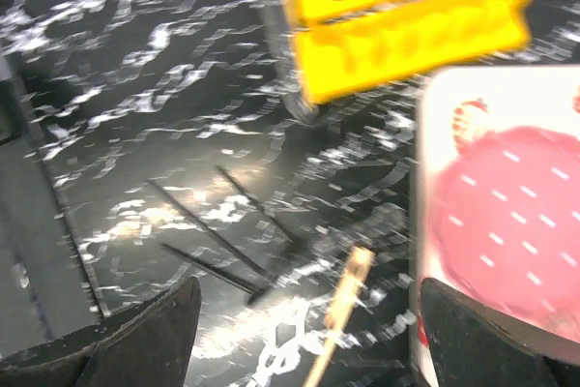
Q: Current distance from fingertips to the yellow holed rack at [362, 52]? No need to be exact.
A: ~0.34 meters.
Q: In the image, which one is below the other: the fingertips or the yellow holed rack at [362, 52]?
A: The fingertips.
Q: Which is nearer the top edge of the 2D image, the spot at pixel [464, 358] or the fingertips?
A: The fingertips.
